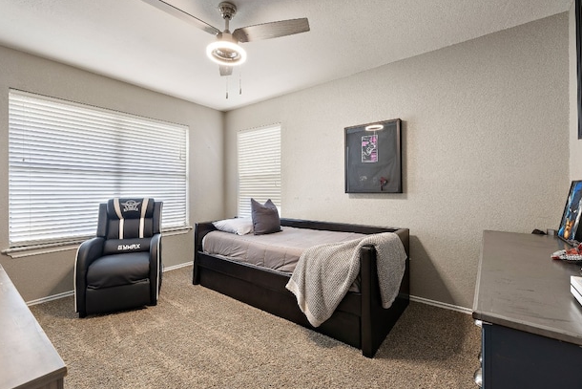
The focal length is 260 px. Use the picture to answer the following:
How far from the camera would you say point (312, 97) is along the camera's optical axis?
12.0 ft

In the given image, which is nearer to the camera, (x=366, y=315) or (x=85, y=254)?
(x=366, y=315)

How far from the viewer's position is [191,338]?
2.13 meters

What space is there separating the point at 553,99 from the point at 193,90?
4031mm

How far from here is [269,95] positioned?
13.0 feet

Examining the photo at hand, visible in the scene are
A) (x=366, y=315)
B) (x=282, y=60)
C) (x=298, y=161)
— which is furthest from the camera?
(x=298, y=161)

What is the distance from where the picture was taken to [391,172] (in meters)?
2.96

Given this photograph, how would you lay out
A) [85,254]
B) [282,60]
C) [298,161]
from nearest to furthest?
[85,254]
[282,60]
[298,161]

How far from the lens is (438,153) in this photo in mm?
2718

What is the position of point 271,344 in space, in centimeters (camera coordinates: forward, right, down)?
(205, -16, 119)

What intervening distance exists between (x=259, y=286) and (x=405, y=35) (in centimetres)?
283

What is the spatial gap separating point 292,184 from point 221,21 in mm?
2244

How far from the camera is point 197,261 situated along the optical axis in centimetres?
337

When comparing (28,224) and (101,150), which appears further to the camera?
(101,150)

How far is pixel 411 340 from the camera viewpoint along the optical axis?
6.87ft

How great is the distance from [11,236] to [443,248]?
14.8 feet

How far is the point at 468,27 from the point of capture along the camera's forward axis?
2.33 meters

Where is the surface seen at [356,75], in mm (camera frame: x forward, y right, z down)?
(3236, 819, -1500)

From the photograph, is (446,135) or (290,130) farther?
(290,130)

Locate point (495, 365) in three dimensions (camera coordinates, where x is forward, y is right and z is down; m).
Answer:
(0.75, 0.59, 0.49)

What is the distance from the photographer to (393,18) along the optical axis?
2.21 metres

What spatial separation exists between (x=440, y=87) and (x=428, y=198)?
1.16 metres

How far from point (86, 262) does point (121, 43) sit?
2.18 meters
